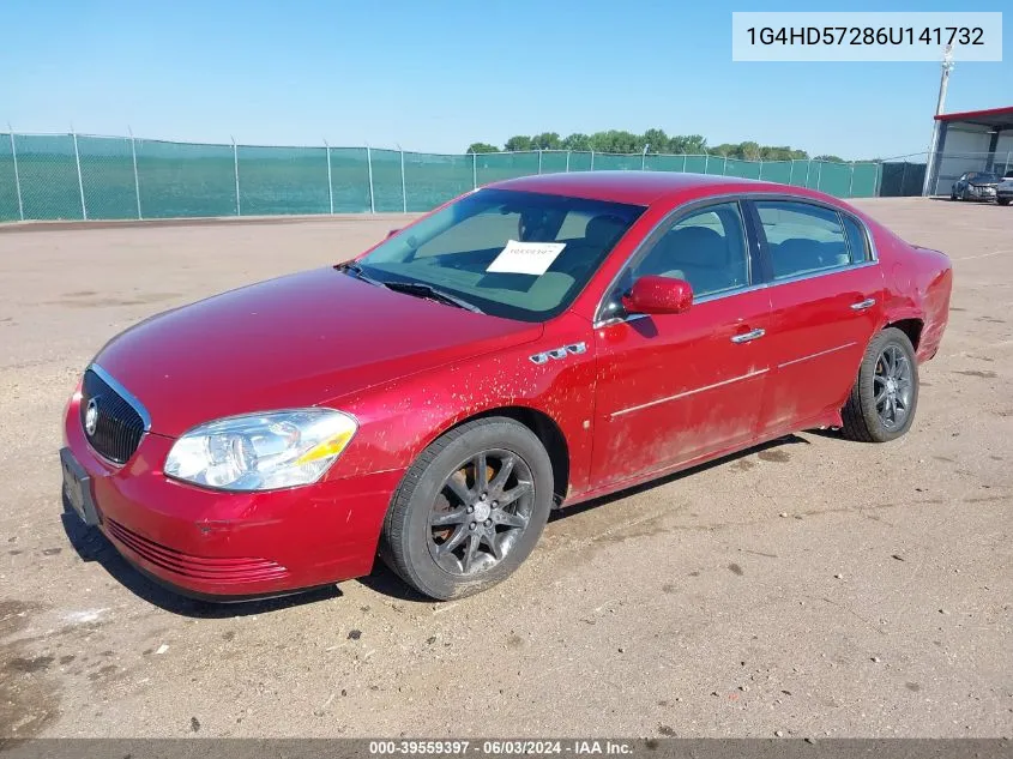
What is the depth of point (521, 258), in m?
3.813
